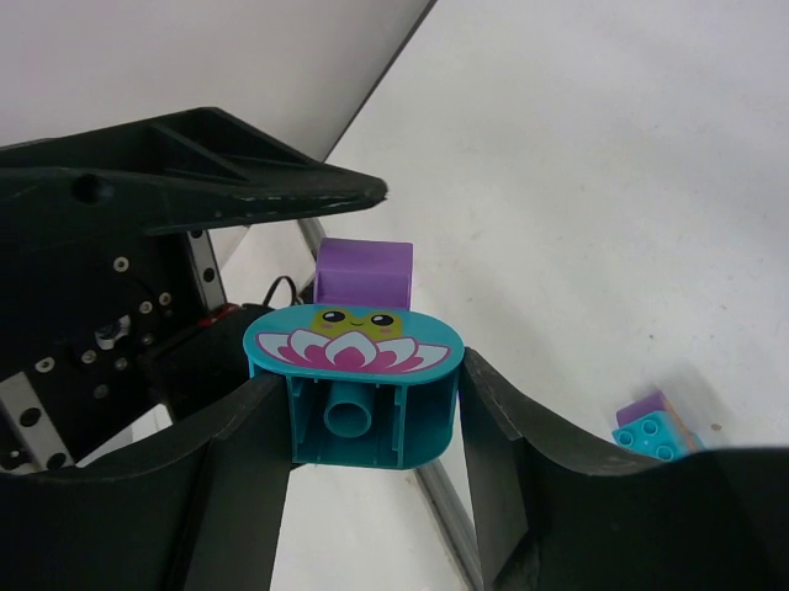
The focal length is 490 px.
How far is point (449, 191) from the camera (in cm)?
50.7
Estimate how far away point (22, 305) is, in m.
0.14
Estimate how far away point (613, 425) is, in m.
0.35
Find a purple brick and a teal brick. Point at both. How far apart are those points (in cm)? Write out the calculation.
Purple brick: at (364, 270), depth ≈ 16.0 cm
Teal brick: at (355, 397), depth ≈ 12.7 cm
Difference in the image plane ≈ 3.5 cm
Depth difference = 16.0 − 12.7 = 3.3 cm
Straight-line distance = √(difference in the image plane² + depth difference²) = √(3.5² + 3.3²) = 4.8 cm
